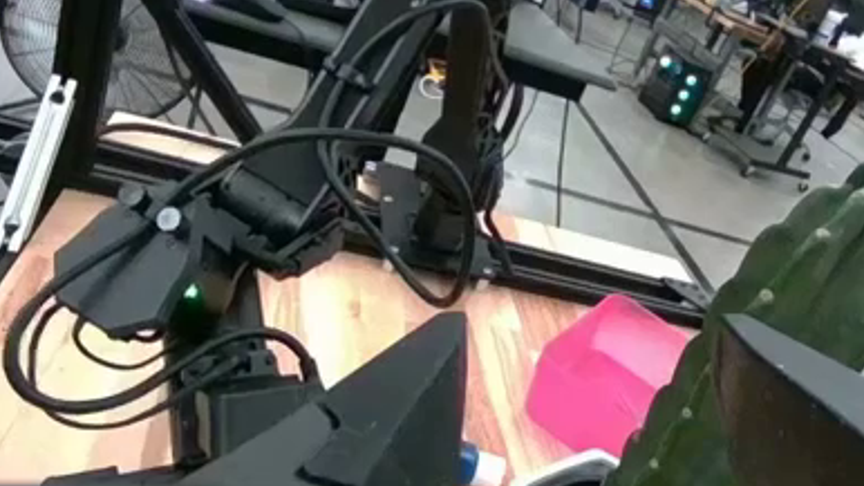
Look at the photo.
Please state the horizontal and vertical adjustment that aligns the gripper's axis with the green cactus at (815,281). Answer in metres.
The in-plane displacement from the gripper axis to the green cactus at (815,281) amounts to 0.107 metres right and 0.071 metres down.
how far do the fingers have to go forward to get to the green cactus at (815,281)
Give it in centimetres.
Along where the gripper points, the separation between its tips and the green cactus at (815,281) is 16.9 centimetres.
